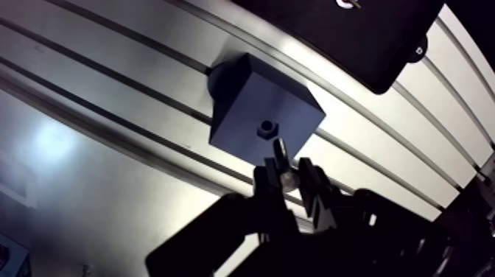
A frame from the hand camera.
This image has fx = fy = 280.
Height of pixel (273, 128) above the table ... 6.3 centimeters.
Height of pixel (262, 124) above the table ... 6.2 centimeters.
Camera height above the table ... 28.1 centimeters.
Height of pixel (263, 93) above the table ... 7.1 centimeters.
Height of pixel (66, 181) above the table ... 0.0 centimeters.
